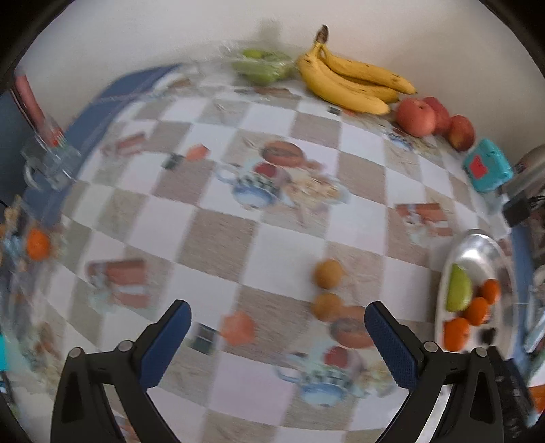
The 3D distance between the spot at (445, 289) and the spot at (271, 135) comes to 26.4cm.
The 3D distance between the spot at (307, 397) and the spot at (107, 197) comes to 31.4cm.
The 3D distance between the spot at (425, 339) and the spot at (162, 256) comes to 28.6cm.
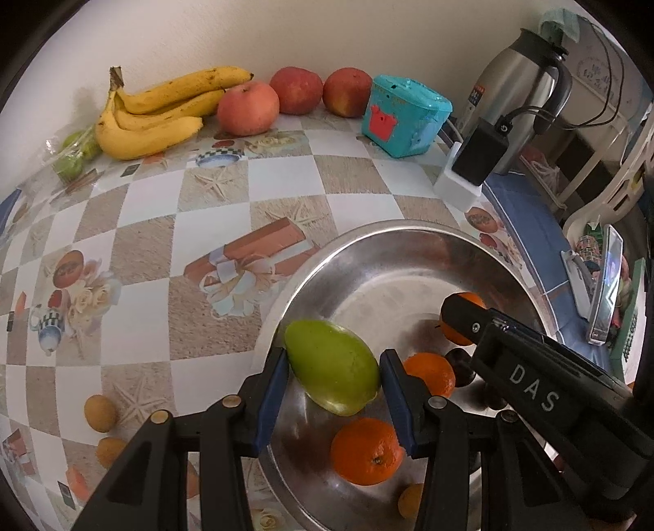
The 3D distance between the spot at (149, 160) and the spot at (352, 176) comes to 23.2cm.
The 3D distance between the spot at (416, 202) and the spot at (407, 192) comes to 1.5cm.
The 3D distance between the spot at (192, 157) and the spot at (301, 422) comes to 26.5cm.
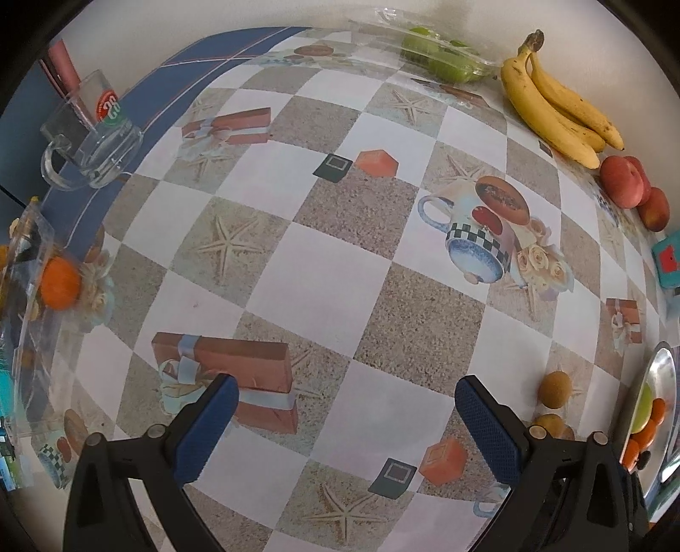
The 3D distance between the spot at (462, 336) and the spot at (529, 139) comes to 23.7cm.
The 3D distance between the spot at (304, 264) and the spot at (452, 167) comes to 13.6cm.
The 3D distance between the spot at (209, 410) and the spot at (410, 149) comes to 20.6cm.
